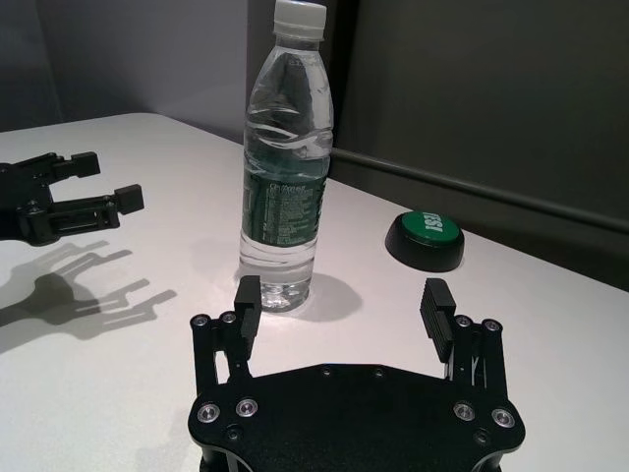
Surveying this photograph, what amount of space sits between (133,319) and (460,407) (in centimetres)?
26.2

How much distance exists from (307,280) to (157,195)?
251 mm

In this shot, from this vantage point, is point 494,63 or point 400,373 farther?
point 494,63

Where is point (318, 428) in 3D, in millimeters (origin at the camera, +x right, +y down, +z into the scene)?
(1, 47, 97)

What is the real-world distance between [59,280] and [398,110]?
2.425ft

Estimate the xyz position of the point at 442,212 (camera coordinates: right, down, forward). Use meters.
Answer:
(0.298, -0.064, 0.916)

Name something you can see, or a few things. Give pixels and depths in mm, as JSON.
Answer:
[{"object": "obstacle", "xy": [288, 168], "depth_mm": 252}]

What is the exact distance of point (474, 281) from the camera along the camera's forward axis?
0.39 meters

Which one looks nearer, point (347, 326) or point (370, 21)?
point (347, 326)

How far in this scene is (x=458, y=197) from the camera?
0.89 metres

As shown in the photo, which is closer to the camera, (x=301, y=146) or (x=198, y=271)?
(x=301, y=146)

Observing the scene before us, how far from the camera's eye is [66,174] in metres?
0.30

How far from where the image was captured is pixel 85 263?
0.34 m

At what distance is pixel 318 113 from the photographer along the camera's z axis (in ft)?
0.80

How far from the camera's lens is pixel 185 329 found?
0.957 ft

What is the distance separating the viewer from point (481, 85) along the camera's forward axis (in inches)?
29.90

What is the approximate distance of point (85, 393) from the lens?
0.24 metres

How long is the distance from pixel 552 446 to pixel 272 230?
0.752ft
